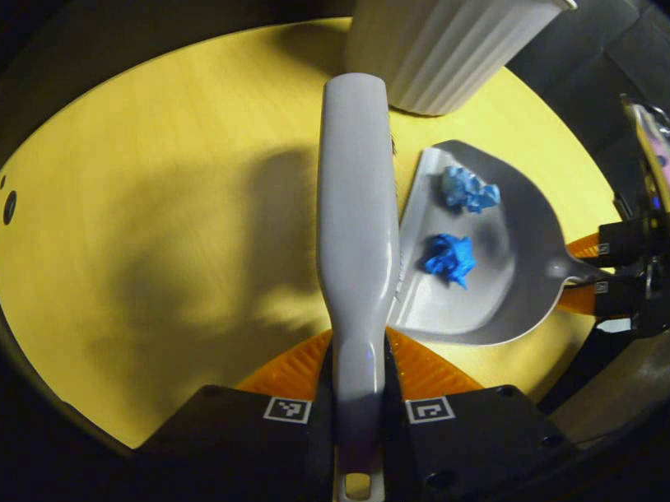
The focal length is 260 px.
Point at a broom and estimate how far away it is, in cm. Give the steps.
Pixel: (352, 219)
Edge pixels: (323, 290), (393, 290)
Span in the image = 393 - 323 = 70 px
Real span ≈ 3.0 cm
Depth = focal length × real span / span in the image = 260 × 3.0 / 70 = 11.1 cm
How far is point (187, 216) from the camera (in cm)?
19.8
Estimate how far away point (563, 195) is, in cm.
33.9
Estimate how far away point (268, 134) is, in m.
0.24
